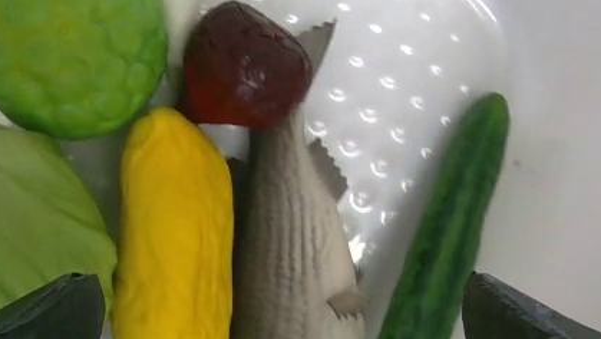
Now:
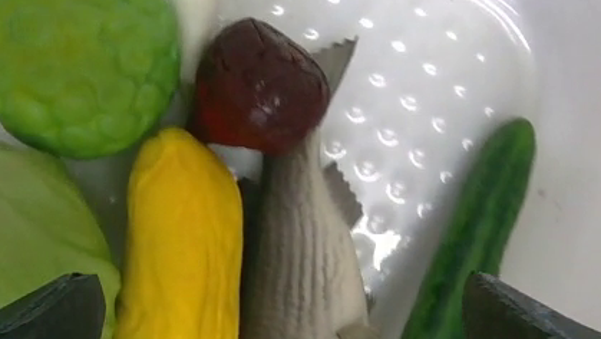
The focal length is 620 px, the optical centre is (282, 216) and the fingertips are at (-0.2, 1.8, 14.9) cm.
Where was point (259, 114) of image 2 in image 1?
[246, 88]
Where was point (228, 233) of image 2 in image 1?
[219, 209]
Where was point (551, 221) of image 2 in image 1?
[527, 188]
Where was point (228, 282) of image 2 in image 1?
[221, 255]
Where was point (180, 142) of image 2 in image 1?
[170, 120]
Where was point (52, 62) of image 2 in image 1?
[46, 40]
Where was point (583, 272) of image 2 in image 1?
[558, 232]
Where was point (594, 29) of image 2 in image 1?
[559, 5]
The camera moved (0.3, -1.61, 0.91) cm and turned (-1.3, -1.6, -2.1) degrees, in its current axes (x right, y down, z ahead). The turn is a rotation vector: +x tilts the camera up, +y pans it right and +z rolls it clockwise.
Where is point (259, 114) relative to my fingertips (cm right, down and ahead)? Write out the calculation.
In image 1: (246, 88)
Lens distortion: small
Corrected for the turn = (246, 88) rotated by (1.3, 1.6, 2.1) degrees = (268, 72)
Shift in y = 72 − 114 = -42 px
Pixels from centre = 72 − 216 = -144 px
Depth = (focal length × move down − pixels from centre × move ahead) ÷ shift = (620 × (-1.61) − (-144) × 0.91) ÷ (-42) = (-998.2 − (-131.04)) ÷ (-42) = -867.16 ÷ (-42) = 20.6 cm
Right of the camera = (x − centre x) × depth ÷ focal length = (259 − 282) × 20.6 ÷ 620 = -0.8 cm
Down from the camera = (y − centre y) × depth ÷ focal length = (114 − 216) × 20.6 ÷ 620 = -3.4 cm
Offset = (right, down, depth) − fingertips = (-0.8, -3.4, 20.6) − (-0.2, 1.8, 14.9) = (-0.6, -5.2, 5.7) cm
Between the fingers? no
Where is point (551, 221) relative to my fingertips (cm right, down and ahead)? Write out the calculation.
In image 1: (527, 188)
Lens distortion: small
Corrected for the turn = (527, 188) rotated by (1.3, 1.6, 2.1) degrees = (549, 183)
Shift in y = 183 − 221 = -38 px
Pixels from centre = 183 − 216 = -33 px
Depth = (focal length × move down − pixels from centre × move ahead) ÷ shift = (620 × (-1.61) − (-33) × 0.91) ÷ (-38) = (-998.2 − (-30.03)) ÷ (-38) = -968.17 ÷ (-38) = 25.5 cm
Right of the camera = (x − centre x) × depth ÷ focal length = (551 − 282) × 25.5 ÷ 620 = 11.1 cm
Down from the camera = (y − centre y) × depth ÷ focal length = (221 − 216) × 25.5 ÷ 620 = 0.2 cm
Offset = (right, down, depth) − fingertips = (11.1, 0.2, 25.5) − (-0.2, 1.8, 14.9) = (11.3, -1.6, 10.6) cm
Between the fingers? no
